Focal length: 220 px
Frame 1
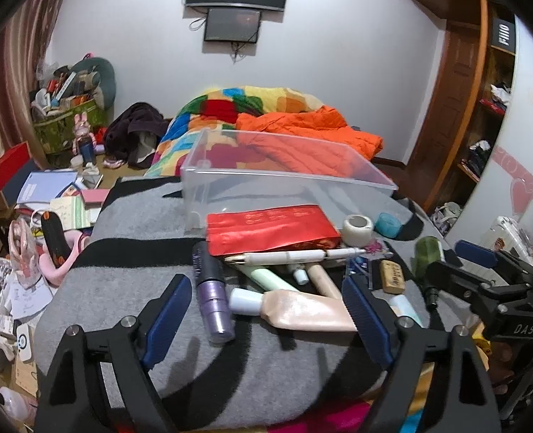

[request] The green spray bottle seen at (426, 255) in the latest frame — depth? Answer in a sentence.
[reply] In camera coordinates, the green spray bottle seen at (426, 255) in the latest frame has a depth of 20.5 cm.
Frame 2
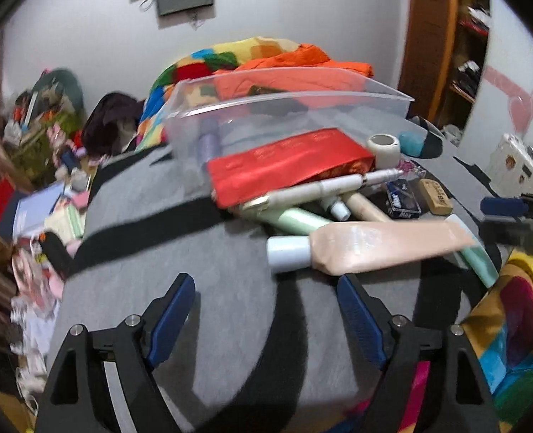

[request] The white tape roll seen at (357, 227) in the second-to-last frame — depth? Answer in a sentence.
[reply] Measured from the camera, the white tape roll seen at (357, 227) in the second-to-last frame is 23.6 cm away.
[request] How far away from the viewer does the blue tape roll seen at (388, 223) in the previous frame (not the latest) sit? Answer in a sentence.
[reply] The camera is separated from the blue tape roll seen at (388, 223) in the previous frame (not the latest) by 29.0 cm.
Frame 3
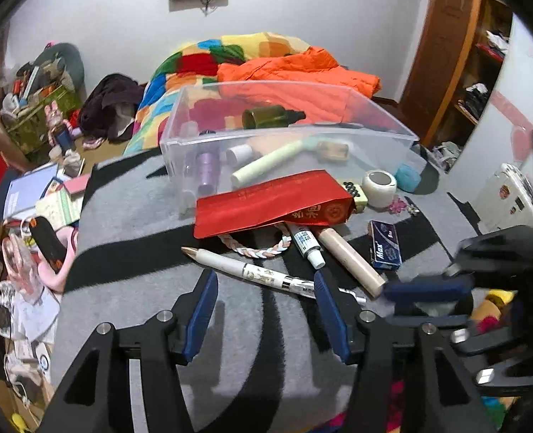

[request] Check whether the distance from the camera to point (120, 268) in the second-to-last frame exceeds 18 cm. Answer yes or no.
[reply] no
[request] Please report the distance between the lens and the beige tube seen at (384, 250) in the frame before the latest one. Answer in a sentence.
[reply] The image puts the beige tube seen at (384, 250) in the frame before the latest one at a depth of 11.0 cm.
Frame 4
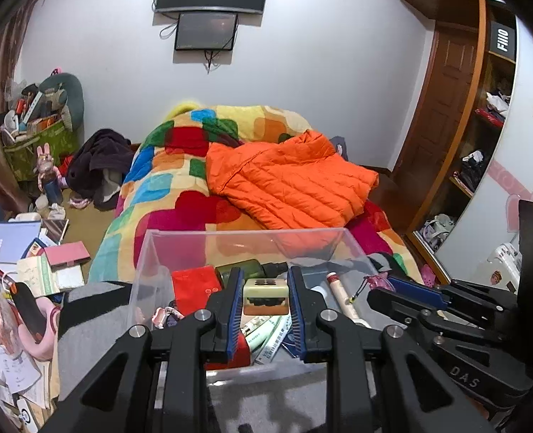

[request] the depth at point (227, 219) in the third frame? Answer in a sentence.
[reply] Measured from the camera, point (227, 219) in the third frame is 16.2 cm away.
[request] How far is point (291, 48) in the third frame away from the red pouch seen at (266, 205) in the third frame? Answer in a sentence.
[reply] Taking depth into account, point (291, 48) in the third frame and the red pouch seen at (266, 205) in the third frame are 91.1 cm apart.
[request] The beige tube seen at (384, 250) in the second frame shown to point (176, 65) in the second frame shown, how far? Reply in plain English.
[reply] Straight-line distance, the beige tube seen at (384, 250) in the second frame shown to point (176, 65) in the second frame shown: 94.1 cm.
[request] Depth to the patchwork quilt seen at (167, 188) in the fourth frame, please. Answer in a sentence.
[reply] The patchwork quilt seen at (167, 188) in the fourth frame lies at roughly 55.0 cm from the camera.
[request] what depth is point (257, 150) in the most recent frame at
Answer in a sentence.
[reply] The z-distance from the camera to point (257, 150) in the most recent frame is 59.0 cm.
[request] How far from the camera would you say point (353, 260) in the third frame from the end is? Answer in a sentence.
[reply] The scene depth at point (353, 260) in the third frame from the end is 11.0 cm.
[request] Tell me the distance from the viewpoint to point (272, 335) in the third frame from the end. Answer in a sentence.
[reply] From the lens, point (272, 335) in the third frame from the end is about 10.3 cm away.
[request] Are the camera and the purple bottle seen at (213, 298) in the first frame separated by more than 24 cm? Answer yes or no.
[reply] no
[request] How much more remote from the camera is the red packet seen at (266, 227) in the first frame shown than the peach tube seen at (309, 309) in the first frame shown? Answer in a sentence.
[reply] Along the optical axis, the red packet seen at (266, 227) in the first frame shown is offset behind the peach tube seen at (309, 309) in the first frame shown by 5.7 cm.
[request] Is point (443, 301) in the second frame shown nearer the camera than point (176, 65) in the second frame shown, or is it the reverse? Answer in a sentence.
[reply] Looking at point (443, 301) in the second frame shown and point (176, 65) in the second frame shown, what sits nearer the lens is point (443, 301) in the second frame shown.
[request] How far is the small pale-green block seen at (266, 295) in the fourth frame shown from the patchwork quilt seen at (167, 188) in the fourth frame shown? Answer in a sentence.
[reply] From the small pale-green block seen at (266, 295) in the fourth frame shown to the patchwork quilt seen at (167, 188) in the fourth frame shown it is 53.1 cm.
